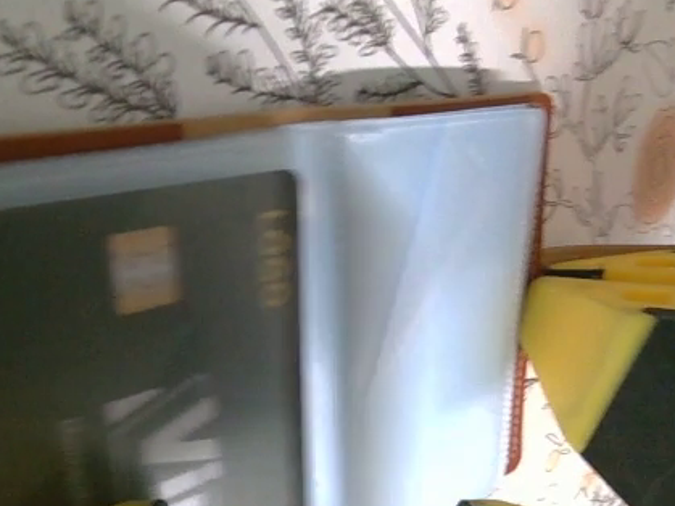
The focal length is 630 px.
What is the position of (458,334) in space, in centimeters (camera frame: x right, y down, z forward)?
(2.7, 1.8, 14.2)

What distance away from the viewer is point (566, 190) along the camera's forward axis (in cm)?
17.6

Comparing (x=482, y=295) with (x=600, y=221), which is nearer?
(x=482, y=295)

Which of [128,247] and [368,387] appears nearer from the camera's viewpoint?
[128,247]

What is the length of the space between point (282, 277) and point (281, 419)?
0.026m

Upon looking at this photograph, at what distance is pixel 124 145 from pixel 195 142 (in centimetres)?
1.1

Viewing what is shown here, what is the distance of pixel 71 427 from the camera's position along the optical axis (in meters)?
0.083

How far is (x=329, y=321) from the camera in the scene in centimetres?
11.7

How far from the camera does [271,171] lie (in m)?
0.100

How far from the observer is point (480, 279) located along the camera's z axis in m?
0.143

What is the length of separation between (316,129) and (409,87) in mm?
27

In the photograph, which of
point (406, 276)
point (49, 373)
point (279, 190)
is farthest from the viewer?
point (406, 276)

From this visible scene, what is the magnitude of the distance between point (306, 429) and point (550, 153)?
0.097 m

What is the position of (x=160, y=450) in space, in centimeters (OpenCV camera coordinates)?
(-2.7, 3.0, 9.3)

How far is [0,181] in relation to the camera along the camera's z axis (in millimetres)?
74

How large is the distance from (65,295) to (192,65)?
3.9 centimetres

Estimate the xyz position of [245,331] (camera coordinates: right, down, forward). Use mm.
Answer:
(-15, 13, 100)

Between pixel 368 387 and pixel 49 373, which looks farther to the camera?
pixel 368 387

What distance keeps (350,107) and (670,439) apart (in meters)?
0.092

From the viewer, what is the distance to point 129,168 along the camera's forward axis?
0.085 meters

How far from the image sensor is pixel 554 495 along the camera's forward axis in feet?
0.713

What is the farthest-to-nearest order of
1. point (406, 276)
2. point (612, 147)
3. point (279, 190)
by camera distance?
point (612, 147), point (406, 276), point (279, 190)

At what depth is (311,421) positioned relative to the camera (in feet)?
0.386
